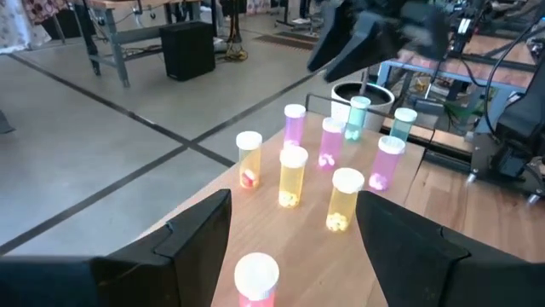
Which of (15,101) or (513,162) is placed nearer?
(513,162)

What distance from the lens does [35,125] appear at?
2.29 metres

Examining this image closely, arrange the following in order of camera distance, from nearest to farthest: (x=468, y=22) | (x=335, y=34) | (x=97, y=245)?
(x=335, y=34) < (x=468, y=22) < (x=97, y=245)

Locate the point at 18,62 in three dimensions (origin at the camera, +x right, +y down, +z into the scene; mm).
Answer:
(-3279, -1192, 3501)

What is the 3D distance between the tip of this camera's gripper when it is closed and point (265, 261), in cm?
7.7

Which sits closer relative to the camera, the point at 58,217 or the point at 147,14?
the point at 58,217

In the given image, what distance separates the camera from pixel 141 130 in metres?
2.33

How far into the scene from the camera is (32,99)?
2689 millimetres

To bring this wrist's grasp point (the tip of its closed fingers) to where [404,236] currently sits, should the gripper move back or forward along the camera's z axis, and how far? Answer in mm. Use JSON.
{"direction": "back", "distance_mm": 33}

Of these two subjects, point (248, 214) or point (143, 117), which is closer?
point (248, 214)

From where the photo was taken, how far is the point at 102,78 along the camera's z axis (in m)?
3.20

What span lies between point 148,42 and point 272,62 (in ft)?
5.58

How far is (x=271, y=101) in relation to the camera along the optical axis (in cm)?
292.8

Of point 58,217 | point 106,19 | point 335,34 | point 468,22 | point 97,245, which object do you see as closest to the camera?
point 335,34

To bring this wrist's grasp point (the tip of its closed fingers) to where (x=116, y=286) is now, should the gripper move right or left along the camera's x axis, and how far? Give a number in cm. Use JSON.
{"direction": "left", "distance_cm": 3.2}

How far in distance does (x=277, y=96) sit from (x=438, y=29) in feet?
9.16

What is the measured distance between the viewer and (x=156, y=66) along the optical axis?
3619 mm

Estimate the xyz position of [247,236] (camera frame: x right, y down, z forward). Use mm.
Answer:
(-25, 77, 262)

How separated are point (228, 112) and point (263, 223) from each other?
2469 mm

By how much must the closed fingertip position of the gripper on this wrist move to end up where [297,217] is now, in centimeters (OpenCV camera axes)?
(1.4, 4.4, 17.3)

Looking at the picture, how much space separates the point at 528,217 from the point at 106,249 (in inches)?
62.91

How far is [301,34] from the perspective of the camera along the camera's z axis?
216.03 inches

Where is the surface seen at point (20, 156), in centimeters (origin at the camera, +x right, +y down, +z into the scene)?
(-181.4, 0.5, 194.7)

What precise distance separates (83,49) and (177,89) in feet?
7.03

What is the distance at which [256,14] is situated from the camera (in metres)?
6.54

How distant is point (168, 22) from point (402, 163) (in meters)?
3.98

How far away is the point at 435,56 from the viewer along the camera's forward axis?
29.1 centimetres
